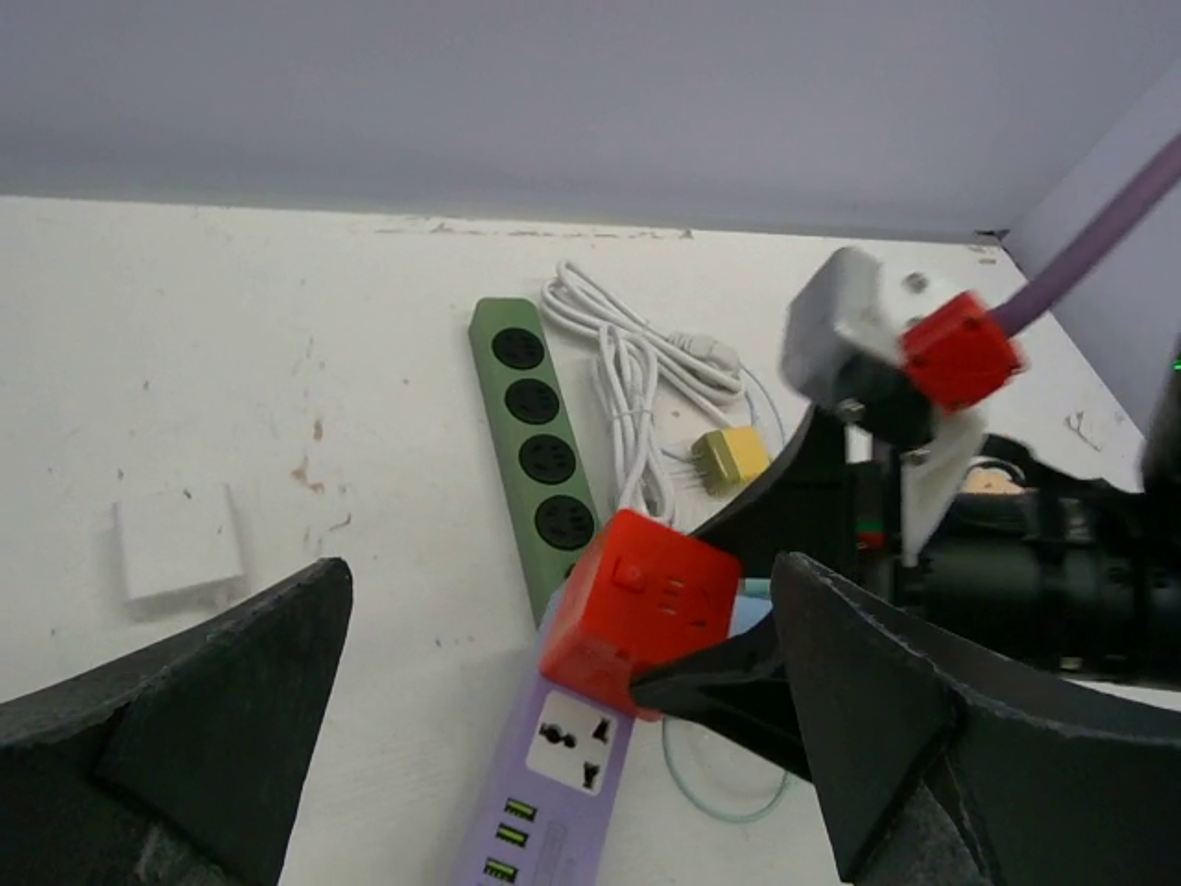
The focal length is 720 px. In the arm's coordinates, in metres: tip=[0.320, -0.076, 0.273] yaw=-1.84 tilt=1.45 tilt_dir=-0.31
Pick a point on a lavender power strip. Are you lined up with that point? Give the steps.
Lavender power strip: at (547, 798)
Going straight down, the gripper lands at: (428, 787)
Gap right in the picture ≈ 0.038 m
Gap up in the picture ≈ -0.018 m
Picture right, in the arm's axes = (cos(yaw), sin(yaw)) = (cos(-1.84), sin(-1.84)) = (-0.266, -0.964)
Picture up, in the arm's axes = (-sin(yaw), cos(yaw)) = (0.964, -0.266)
Move = gap right · picture right + gap up · picture up = 0.038 · (-0.266, -0.964) + (-0.018) · (0.964, -0.266) = (-0.027, -0.032) m
Target = tip + move = (0.320, -0.076) + (-0.027, -0.032) = (0.293, -0.108) m
Distance to move = √((-0.027)² + (-0.032)²) = 0.042 m
Lined up (within 0.02 m)? 0.042 ≥ 0.02, so no
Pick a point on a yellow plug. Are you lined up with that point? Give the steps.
Yellow plug: at (731, 456)
Going straight down, the gripper lands at: (428, 787)
Gap right in the picture ≈ 0.180 m
Gap up in the picture ≈ 0.217 m
Picture right, in the arm's axes = (cos(yaw), sin(yaw)) = (cos(-1.84), sin(-1.84)) = (-0.266, -0.964)
Picture up, in the arm's axes = (-sin(yaw), cos(yaw)) = (0.964, -0.266)
Move = gap right · picture right + gap up · picture up = 0.180 · (-0.266, -0.964) + 0.217 · (0.964, -0.266) = (0.161, -0.231) m
Target = tip + move = (0.320, -0.076) + (0.161, -0.231) = (0.481, -0.307) m
Distance to move = √(0.161² + (-0.231)²) = 0.282 m
Lined up (within 0.02 m)? 0.282 ≥ 0.02, so no
